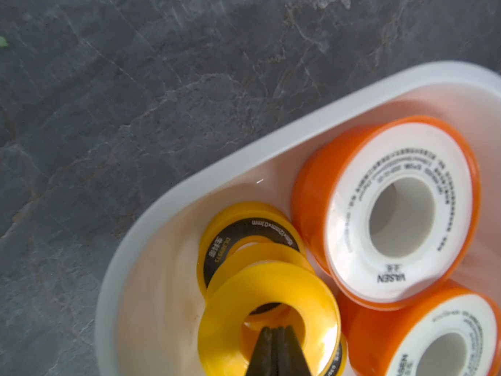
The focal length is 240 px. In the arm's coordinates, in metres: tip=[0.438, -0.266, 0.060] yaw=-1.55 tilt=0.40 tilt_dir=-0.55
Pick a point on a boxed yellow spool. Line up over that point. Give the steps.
Boxed yellow spool: pixel (232, 341)
Where the gripper would land: (274, 330)
Error right in the picture: about -0.017 m
Error up in the picture: about 0.000 m
Picture right, in the arm's axes = (cos(yaw), sin(yaw)) = (cos(-1.55), sin(-1.55)) = (0.021, -1.000)
Picture up, in the arm's axes = (-sin(yaw), cos(yaw)) = (1.000, 0.021)
Move = error right * picture right + error up * picture up = -0.017 * (0.021, -1.000) + 0.000 * (1.000, 0.021) = (0.000, 0.017) m
New position = tip + move = (0.438, -0.266) + (0.000, 0.017) = (0.438, -0.249) m
Length of the move = sqrt(0.000^2 + 0.017^2) = 0.017 m
Lined up to begin with (within 0.02 m)? 0.017 < 0.02, so yes
